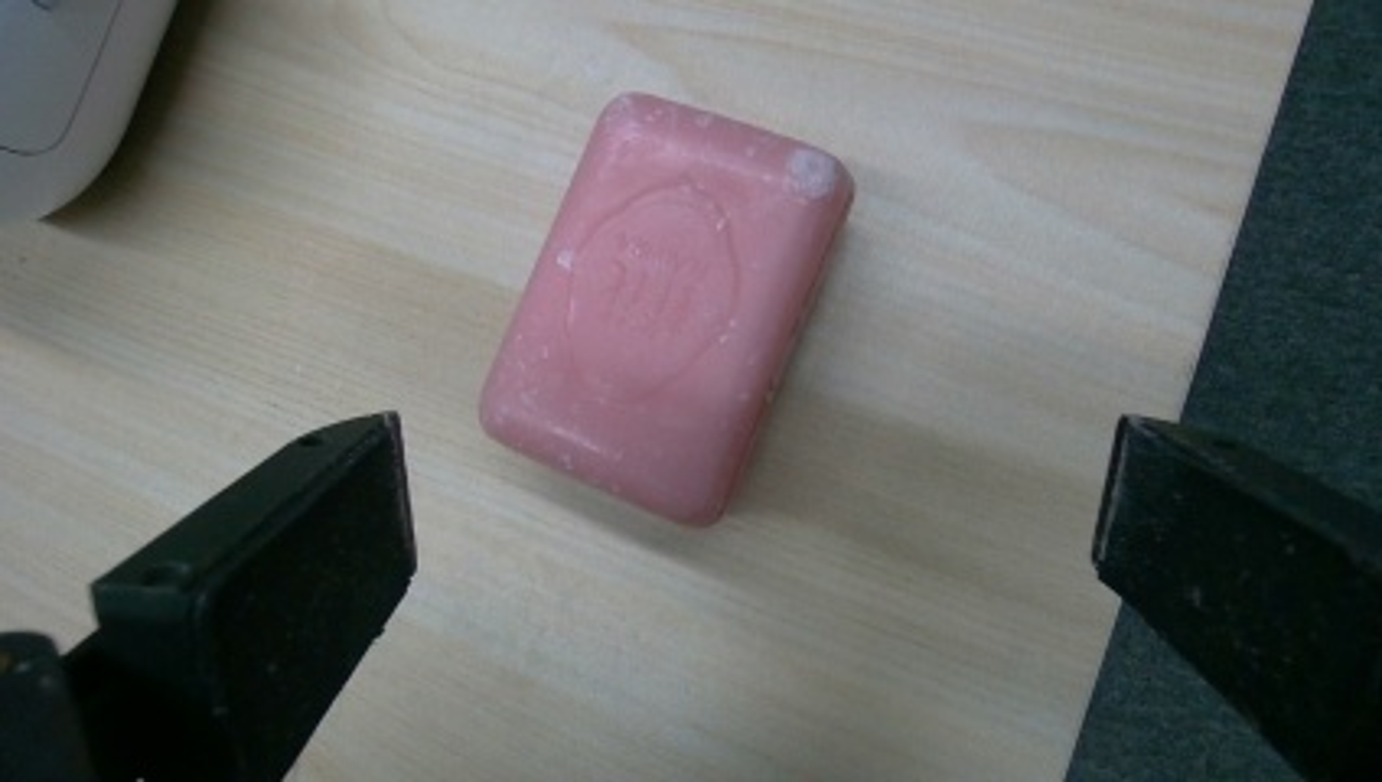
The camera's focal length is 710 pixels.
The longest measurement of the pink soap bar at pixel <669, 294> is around 7 centimeters.
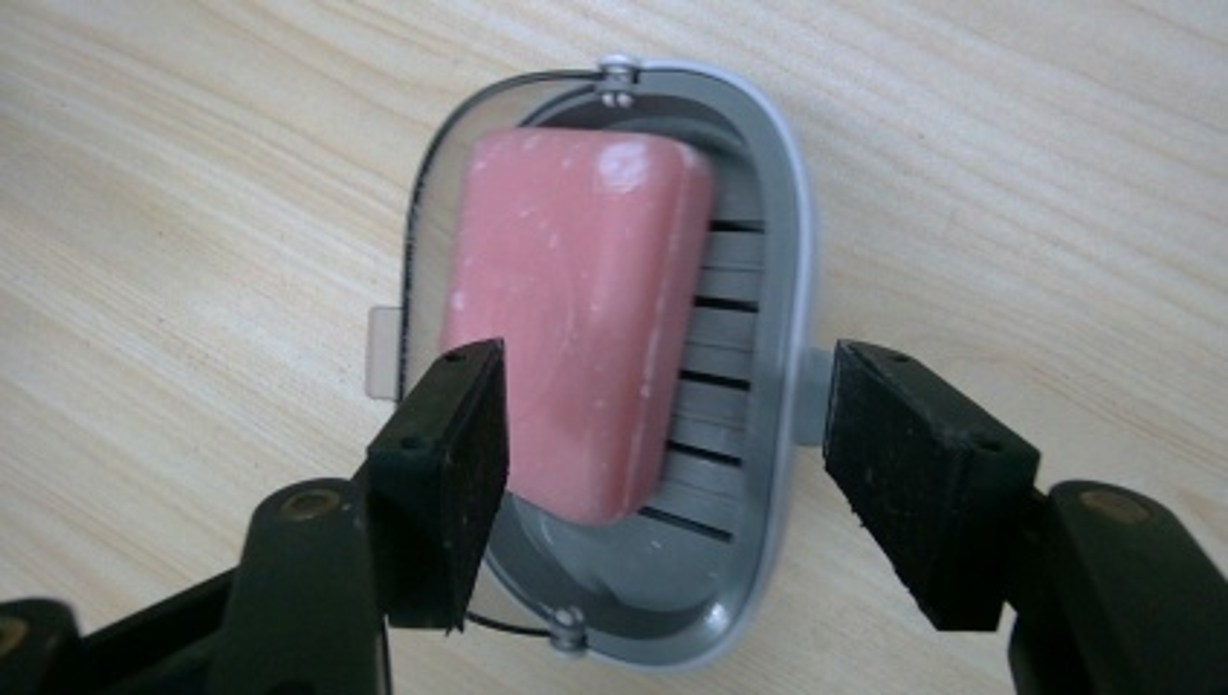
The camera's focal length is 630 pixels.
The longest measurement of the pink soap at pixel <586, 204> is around 9 centimeters.
